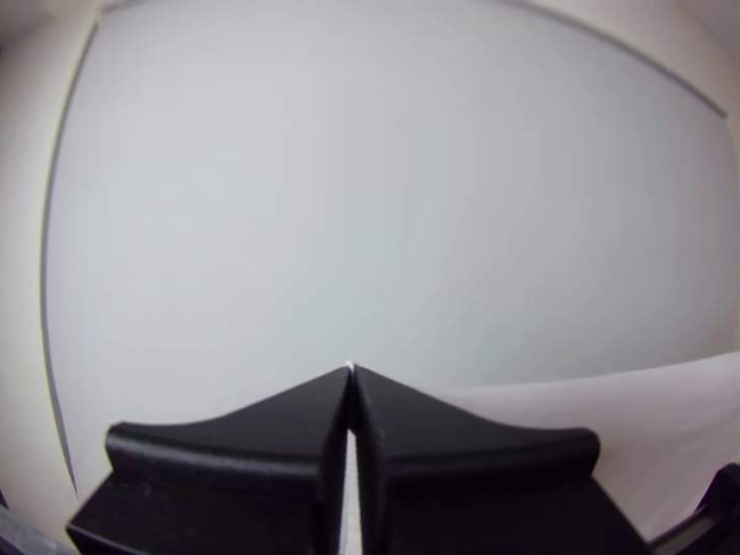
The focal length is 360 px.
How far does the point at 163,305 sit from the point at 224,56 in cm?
45.8

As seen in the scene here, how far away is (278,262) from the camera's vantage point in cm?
53.3

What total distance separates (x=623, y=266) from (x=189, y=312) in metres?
0.781

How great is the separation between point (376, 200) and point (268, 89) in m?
0.263

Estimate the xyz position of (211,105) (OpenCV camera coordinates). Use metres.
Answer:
(-0.267, -0.297, 0.512)

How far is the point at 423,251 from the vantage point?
0.536 m

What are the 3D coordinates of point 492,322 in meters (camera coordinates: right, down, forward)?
(0.198, 0.071, 0.547)

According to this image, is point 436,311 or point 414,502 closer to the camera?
point 414,502

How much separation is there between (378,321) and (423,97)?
1.205 ft

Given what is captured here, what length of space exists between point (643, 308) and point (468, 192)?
1.447 feet

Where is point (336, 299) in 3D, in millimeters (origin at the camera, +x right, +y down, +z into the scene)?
(-50, 34, 538)

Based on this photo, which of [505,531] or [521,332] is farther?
[521,332]

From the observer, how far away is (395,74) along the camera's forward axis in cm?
51.6

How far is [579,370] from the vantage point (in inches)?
21.96

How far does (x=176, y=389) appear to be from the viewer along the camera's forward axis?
21.29 inches

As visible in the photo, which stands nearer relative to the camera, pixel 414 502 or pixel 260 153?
pixel 414 502

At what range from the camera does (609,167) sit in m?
0.532

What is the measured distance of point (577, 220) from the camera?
538 mm

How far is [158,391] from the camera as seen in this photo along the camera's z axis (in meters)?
0.540

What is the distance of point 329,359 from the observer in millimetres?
544

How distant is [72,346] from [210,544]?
78.3cm
